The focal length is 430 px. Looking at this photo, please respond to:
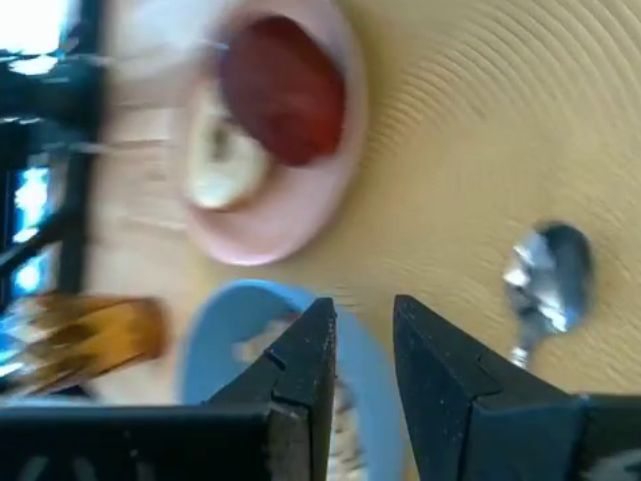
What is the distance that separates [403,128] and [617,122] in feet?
0.343

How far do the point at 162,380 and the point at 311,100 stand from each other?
33.3 centimetres

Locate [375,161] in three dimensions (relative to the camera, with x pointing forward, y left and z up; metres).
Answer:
(0.261, -0.034, 0.048)

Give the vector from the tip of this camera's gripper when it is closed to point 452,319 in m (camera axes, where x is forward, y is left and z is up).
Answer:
(0.119, -0.059, -0.023)

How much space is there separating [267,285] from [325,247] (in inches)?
3.01

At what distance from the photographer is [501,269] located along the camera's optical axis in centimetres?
21.2

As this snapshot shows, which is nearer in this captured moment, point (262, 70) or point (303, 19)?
point (262, 70)

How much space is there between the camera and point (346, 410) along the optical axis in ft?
0.752

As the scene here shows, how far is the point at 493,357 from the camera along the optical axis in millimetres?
72

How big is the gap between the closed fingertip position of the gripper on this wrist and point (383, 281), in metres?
0.150

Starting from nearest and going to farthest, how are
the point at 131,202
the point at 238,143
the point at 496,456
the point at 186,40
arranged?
1. the point at 496,456
2. the point at 238,143
3. the point at 186,40
4. the point at 131,202

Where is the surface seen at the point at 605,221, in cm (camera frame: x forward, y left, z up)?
(18.3, -12.2, 0.8)

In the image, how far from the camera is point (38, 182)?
27.44 inches

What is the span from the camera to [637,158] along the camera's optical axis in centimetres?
17.6

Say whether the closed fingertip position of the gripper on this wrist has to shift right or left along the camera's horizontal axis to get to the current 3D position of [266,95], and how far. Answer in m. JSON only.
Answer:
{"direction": "left", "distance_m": 0.040}

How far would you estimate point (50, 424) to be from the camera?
0.114 feet

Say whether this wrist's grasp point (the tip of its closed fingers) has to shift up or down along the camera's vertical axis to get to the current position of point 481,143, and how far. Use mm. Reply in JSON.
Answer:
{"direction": "up", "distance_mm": 69}

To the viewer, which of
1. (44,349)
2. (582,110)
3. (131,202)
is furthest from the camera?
(131,202)

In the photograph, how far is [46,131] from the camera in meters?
0.567

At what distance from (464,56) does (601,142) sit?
82 mm

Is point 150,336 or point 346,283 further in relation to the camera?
point 150,336

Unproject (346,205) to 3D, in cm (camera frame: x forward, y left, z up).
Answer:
(27.6, -1.7, 2.2)

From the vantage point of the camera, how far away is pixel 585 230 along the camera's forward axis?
0.188m

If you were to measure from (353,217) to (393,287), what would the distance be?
52mm

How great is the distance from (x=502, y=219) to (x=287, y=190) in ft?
0.477

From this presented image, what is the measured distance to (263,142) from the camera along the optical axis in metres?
0.248

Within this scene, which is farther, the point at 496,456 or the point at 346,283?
the point at 346,283
